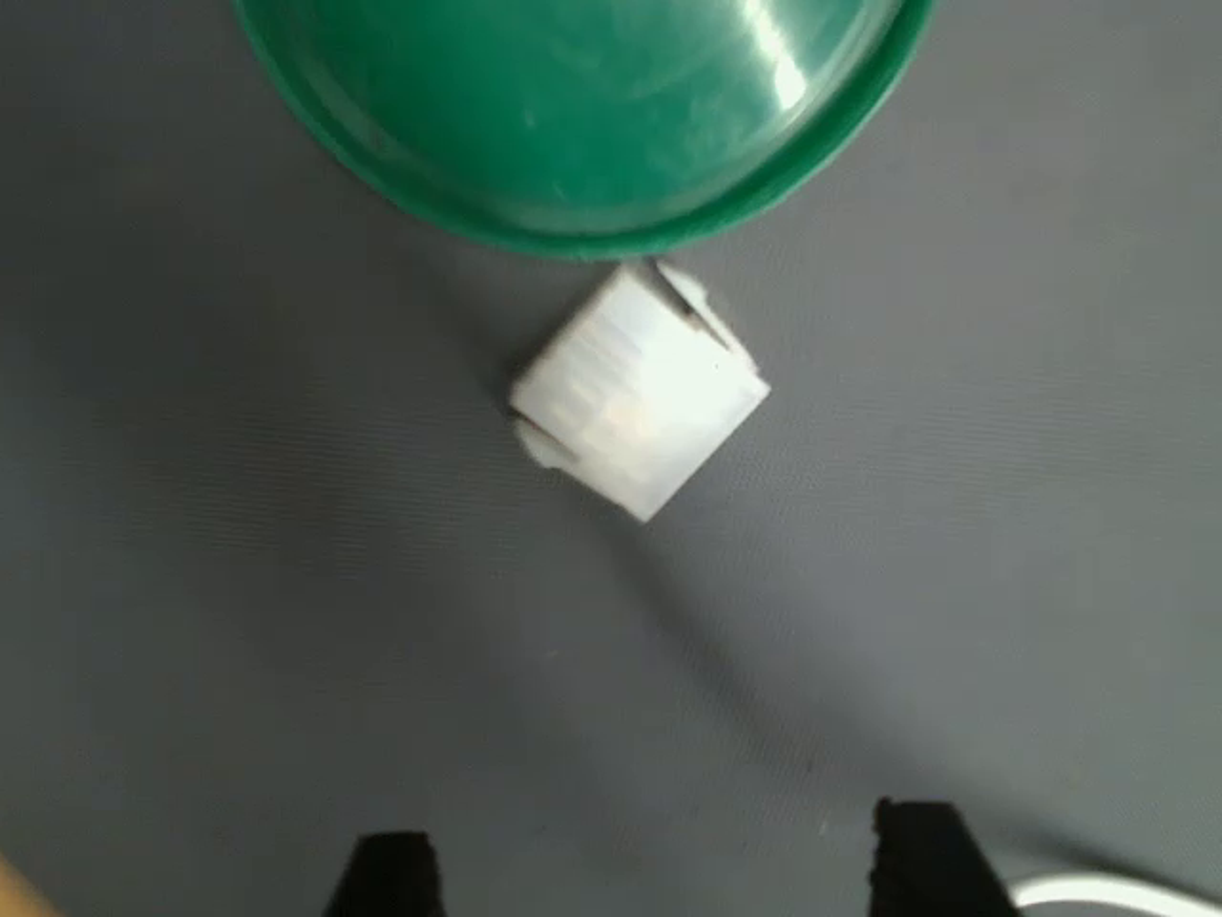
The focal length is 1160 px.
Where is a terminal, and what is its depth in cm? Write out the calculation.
Location: (640, 392)
Edges: (560, 471), (711, 312)
Apparent size = √((711 − 560)² + (471 − 312)²) = 219 px
Physical size ≈ 2.9 cm
Depth = focal length × physical size ÷ apparent size = 1160 × 2.9 ÷ 219 = 15.4 cm
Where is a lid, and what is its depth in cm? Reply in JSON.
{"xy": [571, 115], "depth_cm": 14.4}
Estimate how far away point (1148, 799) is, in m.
0.184
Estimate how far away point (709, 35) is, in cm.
14.2
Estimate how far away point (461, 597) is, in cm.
16.8
